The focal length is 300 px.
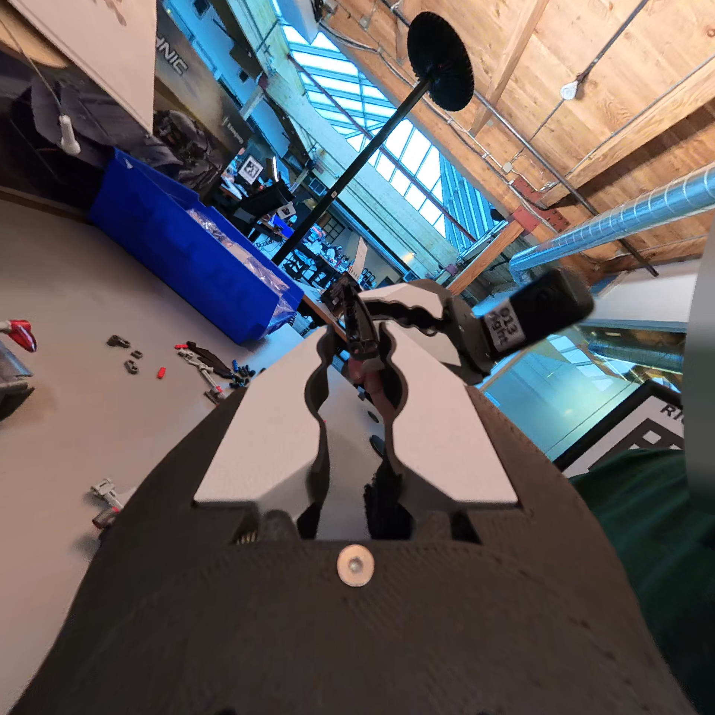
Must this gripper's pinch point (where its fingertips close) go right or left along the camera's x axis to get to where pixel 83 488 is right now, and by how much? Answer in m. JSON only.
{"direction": "left", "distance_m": 0.161}

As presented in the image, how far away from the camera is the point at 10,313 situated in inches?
8.87

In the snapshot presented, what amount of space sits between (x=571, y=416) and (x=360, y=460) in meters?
4.051

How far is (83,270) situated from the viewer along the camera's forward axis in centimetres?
32.6

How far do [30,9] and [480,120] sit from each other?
14.562 feet

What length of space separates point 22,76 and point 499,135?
4.693 meters

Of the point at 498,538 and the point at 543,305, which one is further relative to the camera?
the point at 543,305

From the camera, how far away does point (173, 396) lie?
28.3cm

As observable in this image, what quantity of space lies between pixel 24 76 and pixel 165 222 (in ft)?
0.520

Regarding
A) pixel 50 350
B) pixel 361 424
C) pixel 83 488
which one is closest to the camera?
pixel 83 488

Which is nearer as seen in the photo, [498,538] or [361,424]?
[498,538]

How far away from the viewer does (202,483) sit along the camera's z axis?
6.6 cm

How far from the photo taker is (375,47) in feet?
12.339

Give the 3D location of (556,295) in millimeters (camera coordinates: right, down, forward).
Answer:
(146, -46, 220)

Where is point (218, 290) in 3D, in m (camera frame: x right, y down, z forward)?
(-0.201, -0.097, 0.434)

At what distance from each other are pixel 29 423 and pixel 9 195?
0.319 metres

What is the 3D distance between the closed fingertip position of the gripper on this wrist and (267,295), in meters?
0.315

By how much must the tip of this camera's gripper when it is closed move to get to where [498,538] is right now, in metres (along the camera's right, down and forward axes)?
(0.026, 0.049, -0.095)

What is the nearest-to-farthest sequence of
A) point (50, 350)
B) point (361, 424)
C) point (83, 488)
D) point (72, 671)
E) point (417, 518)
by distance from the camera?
point (72, 671) < point (417, 518) < point (83, 488) < point (50, 350) < point (361, 424)

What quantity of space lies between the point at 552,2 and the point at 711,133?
1.544 metres

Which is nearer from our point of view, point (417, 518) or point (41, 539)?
point (417, 518)

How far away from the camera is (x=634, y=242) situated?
3.255 meters

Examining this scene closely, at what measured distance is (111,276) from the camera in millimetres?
355

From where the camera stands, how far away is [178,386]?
0.979 ft

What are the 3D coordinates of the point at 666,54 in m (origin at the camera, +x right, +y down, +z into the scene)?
(2.113, -2.067, 2.049)

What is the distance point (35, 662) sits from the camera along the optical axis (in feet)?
0.393

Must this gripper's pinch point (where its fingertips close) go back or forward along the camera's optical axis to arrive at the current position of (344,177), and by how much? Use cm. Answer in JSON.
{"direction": "forward", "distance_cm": 135.9}
